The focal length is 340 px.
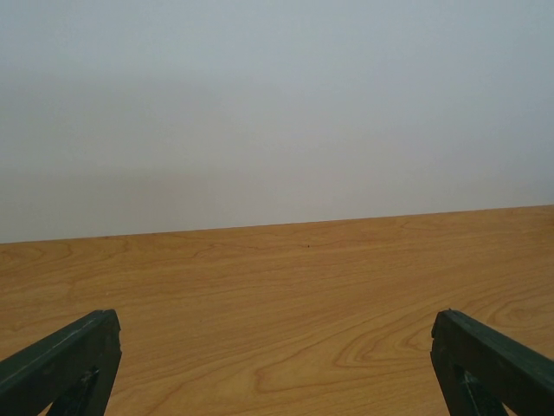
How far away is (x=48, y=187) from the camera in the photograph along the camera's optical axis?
35.1 centimetres

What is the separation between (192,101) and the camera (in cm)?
33.0

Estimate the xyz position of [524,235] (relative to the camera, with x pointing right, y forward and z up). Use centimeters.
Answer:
(45.0, 60.1, -4.6)

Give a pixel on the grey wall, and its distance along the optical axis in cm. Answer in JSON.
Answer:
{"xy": [277, 104], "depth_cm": 35.7}

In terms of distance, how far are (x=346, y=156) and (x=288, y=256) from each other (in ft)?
0.498

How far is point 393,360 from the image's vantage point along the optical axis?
38.8 cm

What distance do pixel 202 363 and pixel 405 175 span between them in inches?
14.56

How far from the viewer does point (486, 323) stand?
453mm

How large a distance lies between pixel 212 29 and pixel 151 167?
15.7 centimetres

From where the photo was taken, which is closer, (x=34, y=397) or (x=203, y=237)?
(x=34, y=397)

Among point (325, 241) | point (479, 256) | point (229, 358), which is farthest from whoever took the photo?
point (479, 256)

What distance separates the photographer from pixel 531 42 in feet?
1.291

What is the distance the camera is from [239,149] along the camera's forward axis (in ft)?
1.262

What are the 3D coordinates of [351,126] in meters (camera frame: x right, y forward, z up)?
(0.094, 0.406, 0.100)

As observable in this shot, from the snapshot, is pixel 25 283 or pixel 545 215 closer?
pixel 25 283

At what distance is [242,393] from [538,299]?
46.7cm

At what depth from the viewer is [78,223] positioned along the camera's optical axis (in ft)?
1.287

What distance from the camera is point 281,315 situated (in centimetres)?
39.5
